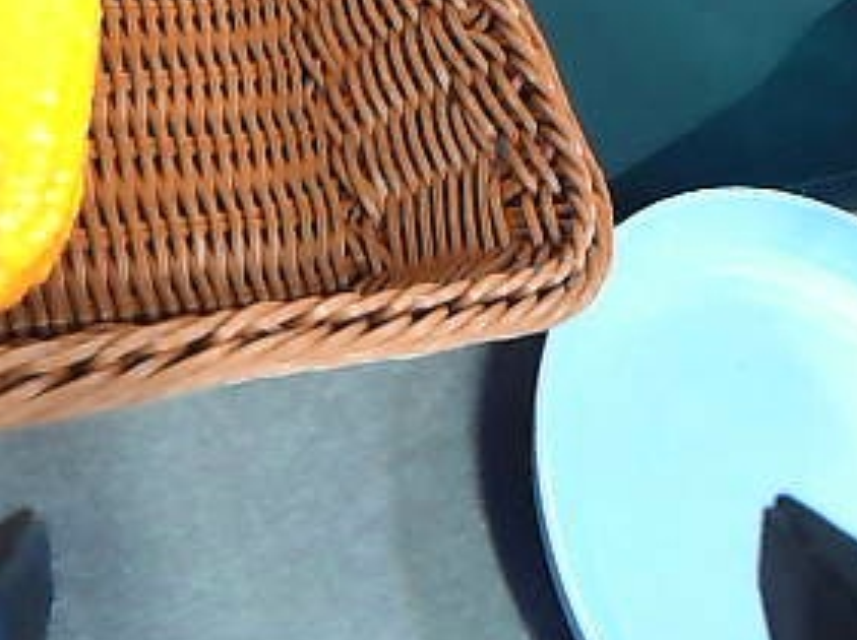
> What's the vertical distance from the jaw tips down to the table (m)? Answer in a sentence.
The drop is 0.194 m.
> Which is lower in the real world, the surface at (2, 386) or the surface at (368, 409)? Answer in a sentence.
It's the surface at (368, 409).
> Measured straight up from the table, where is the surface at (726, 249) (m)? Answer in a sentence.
Its height is 0.016 m.
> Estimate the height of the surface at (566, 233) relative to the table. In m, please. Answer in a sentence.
Its height is 0.062 m.
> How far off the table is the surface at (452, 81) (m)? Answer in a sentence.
It's 0.047 m up.
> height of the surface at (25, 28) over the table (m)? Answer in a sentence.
It's 0.058 m up.
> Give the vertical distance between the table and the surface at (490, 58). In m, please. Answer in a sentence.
Its height is 0.058 m.
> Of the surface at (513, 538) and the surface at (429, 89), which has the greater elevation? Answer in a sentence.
The surface at (429, 89) is higher.
